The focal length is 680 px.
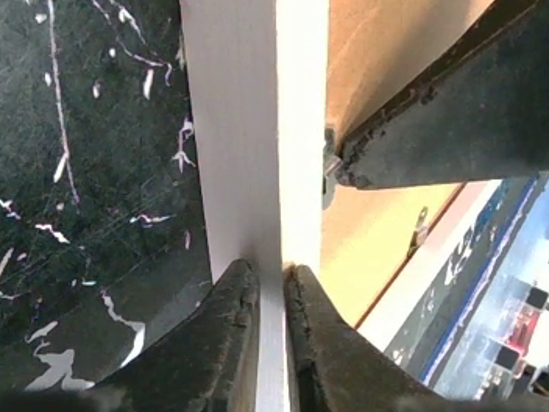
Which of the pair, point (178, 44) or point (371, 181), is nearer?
point (178, 44)

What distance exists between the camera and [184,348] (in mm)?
93

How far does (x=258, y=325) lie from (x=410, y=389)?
66 millimetres

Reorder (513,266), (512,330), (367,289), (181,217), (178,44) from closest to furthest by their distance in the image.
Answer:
(178,44) < (181,217) < (367,289) < (513,266) < (512,330)

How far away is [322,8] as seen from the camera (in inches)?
4.43

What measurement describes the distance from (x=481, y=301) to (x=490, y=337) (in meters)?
0.204

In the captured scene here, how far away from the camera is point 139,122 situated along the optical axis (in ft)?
0.384

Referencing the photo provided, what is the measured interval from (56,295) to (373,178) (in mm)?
85

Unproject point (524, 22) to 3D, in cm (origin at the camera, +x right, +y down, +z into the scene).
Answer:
(5.9, -4.3, 15.6)

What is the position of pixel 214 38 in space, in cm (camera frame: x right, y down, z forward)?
(-1.0, -2.8, 11.4)

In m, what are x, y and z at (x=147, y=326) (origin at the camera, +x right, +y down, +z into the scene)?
(-0.027, 0.026, 0.145)

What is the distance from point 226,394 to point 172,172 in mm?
60

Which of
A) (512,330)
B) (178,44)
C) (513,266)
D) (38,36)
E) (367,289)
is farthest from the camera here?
(512,330)

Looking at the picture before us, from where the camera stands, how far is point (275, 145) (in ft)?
0.400

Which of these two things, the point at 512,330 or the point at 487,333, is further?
the point at 512,330

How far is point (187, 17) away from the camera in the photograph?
114 mm

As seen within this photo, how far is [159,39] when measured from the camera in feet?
0.371

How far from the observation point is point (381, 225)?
223 mm

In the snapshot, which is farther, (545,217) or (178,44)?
(545,217)

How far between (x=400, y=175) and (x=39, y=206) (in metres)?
0.097

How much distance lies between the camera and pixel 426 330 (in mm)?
411

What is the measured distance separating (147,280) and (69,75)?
52 mm

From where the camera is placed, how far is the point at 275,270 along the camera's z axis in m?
0.143
